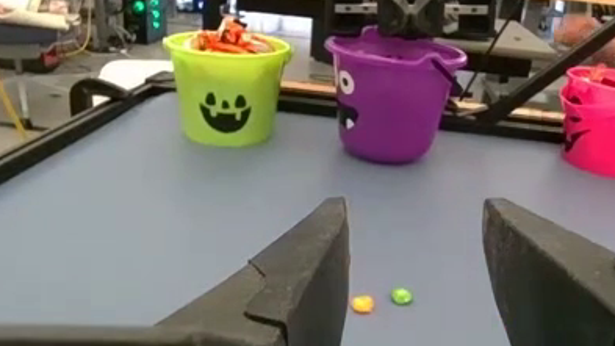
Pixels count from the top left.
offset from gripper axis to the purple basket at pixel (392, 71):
1.2cm to the right, 5.8cm down
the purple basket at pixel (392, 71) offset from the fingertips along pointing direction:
43.5cm
